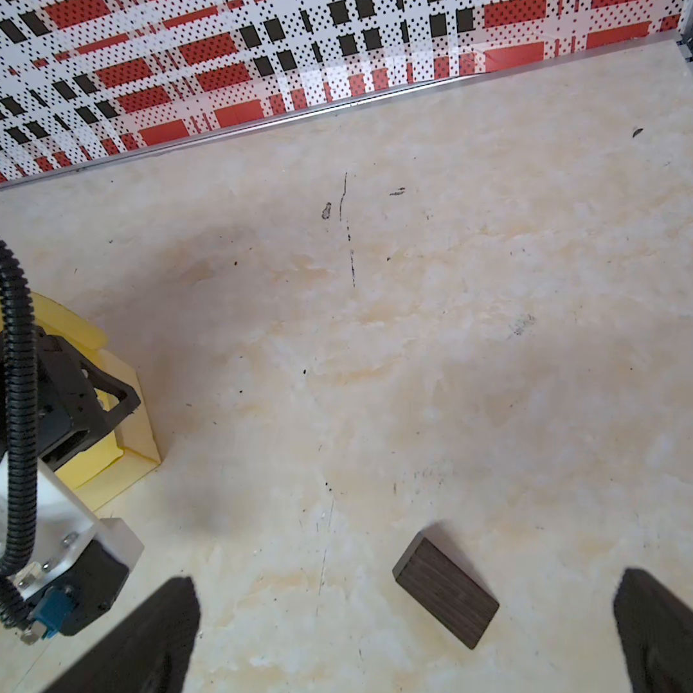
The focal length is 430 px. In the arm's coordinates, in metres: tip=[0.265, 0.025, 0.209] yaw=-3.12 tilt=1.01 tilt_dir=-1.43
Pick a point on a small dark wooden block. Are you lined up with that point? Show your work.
Small dark wooden block: at (446, 592)
Spot straight below the gripper: (459, 620)
Offset right in the picture ≈ -0.007 m
Offset up in the picture ≈ 0.013 m
Picture right, in the arm's axes = (cos(yaw), sin(yaw)) = (cos(-3.12), sin(-3.12)) = (-1.000, -0.022)
Picture up, in the arm's axes = (-sin(yaw), cos(yaw)) = (0.022, -1.000)
Move = offset right × picture right + offset up × picture up = -0.007 × (-1.000, -0.022) + 0.013 × (0.022, -1.000) = (0.007, -0.013) m
Target = tip + move = (0.265, 0.025) + (0.007, -0.013) = (0.272, 0.012) m
Distance to move = √(0.007² + (-0.013)²) = 0.015 m
Lined up (within 0.02 m)? 0.015 < 0.02, so yes
